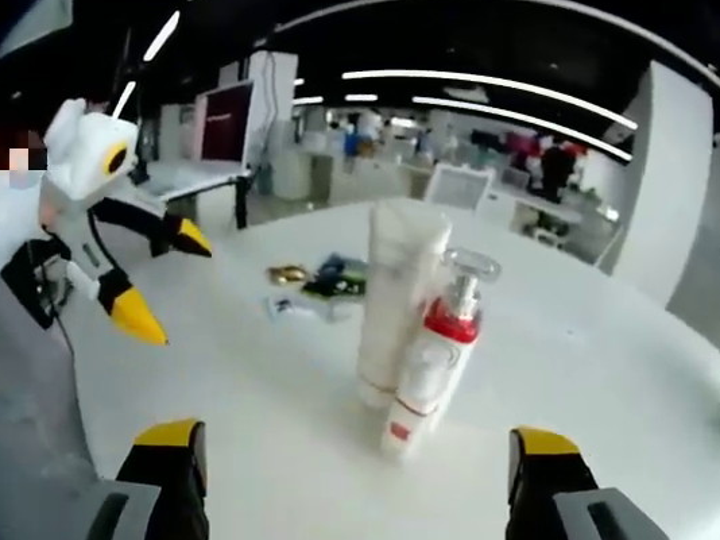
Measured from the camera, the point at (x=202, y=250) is 25 centimeters away.
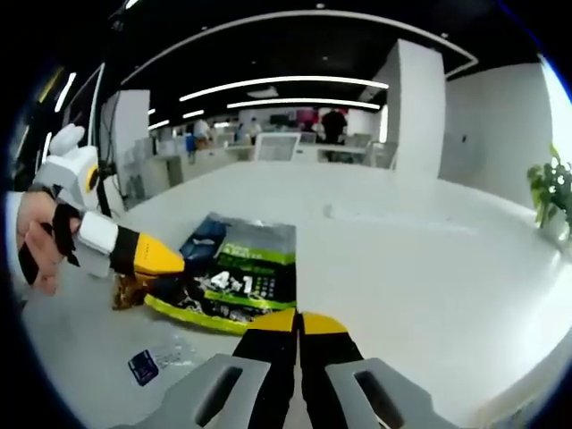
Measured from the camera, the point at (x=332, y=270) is 17 centimeters away.
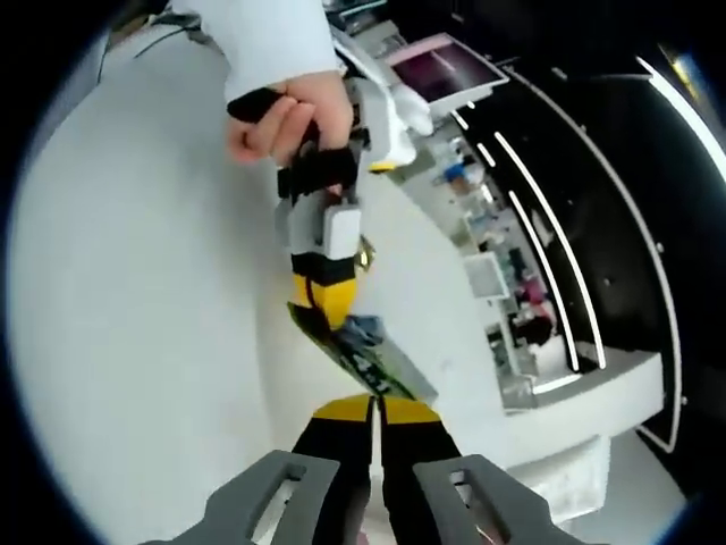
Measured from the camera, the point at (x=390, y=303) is 32 centimeters away.
